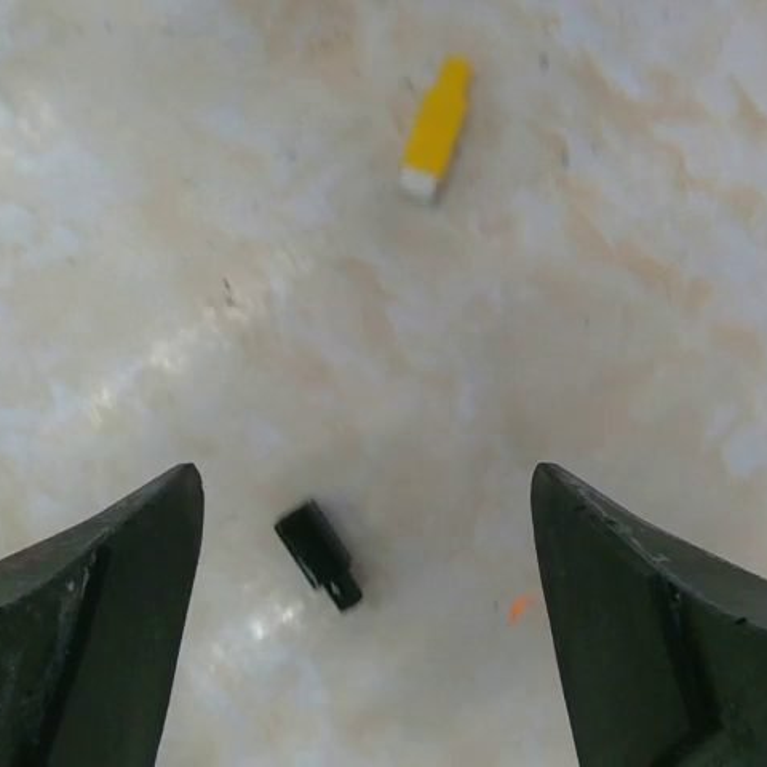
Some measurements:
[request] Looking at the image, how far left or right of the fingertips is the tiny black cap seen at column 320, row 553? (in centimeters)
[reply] 1.5 cm to the left
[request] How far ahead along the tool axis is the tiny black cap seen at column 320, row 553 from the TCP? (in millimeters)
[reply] 15 mm
